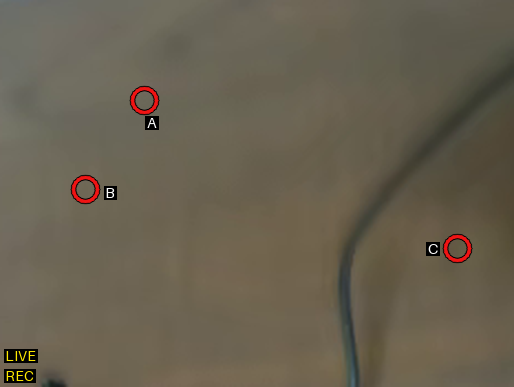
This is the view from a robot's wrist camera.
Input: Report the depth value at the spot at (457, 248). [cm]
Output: approximately 32.2 centimetres
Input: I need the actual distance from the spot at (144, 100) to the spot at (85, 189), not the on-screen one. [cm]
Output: approximately 6.2 centimetres
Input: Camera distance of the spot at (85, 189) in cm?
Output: approximately 44.0 centimetres
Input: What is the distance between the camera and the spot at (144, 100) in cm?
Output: approximately 45.2 centimetres
